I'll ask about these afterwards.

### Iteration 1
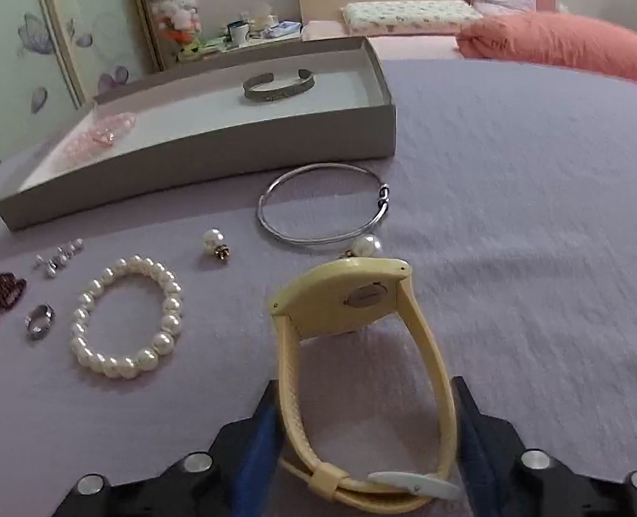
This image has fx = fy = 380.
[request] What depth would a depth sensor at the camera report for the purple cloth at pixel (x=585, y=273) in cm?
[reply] 14.5
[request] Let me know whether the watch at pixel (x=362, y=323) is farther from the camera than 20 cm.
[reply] no
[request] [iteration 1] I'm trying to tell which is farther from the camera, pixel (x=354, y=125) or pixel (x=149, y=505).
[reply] pixel (x=354, y=125)
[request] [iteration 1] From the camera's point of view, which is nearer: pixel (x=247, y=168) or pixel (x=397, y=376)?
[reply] pixel (x=397, y=376)

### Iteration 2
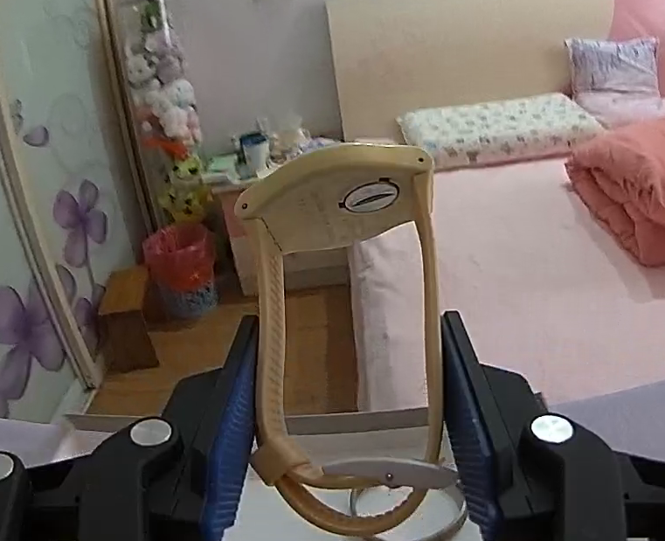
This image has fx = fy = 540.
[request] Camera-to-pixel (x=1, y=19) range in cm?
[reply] 121.2
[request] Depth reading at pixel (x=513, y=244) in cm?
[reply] 119.8
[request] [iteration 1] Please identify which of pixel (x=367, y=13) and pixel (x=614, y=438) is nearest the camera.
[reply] pixel (x=614, y=438)
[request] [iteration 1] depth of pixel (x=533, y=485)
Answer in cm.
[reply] 5.9
